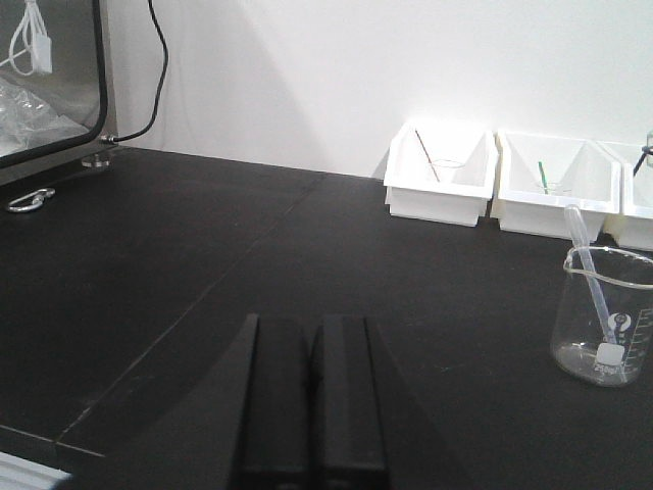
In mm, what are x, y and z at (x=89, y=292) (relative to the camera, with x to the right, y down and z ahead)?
(-235, 73, 522)

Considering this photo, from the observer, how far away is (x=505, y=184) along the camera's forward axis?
718 millimetres

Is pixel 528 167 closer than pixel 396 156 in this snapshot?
No

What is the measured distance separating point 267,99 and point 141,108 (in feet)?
0.890

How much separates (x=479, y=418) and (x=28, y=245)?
542 millimetres

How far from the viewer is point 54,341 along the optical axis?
0.441 meters

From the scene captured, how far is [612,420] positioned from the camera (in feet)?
1.248

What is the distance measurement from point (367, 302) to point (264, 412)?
45.4 cm

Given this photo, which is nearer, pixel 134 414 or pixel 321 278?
pixel 134 414

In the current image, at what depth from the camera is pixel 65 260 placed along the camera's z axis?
0.583 meters

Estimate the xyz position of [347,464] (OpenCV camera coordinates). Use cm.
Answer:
(0.4, 3.3, 7.0)

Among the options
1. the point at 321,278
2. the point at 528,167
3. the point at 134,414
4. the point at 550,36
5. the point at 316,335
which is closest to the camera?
the point at 316,335

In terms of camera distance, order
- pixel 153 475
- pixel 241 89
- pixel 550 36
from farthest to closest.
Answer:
pixel 241 89
pixel 550 36
pixel 153 475

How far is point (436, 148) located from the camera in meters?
0.921

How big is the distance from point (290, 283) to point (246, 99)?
0.529m

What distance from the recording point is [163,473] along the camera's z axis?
0.203ft

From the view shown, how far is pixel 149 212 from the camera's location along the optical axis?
73.9 centimetres

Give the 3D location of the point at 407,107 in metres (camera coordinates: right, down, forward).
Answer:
(0.166, -0.209, 0.921)

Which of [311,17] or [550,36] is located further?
[311,17]

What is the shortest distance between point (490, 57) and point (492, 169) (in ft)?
0.800

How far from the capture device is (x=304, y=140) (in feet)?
3.221

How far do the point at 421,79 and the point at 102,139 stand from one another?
0.592 meters

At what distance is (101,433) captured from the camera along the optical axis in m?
0.346
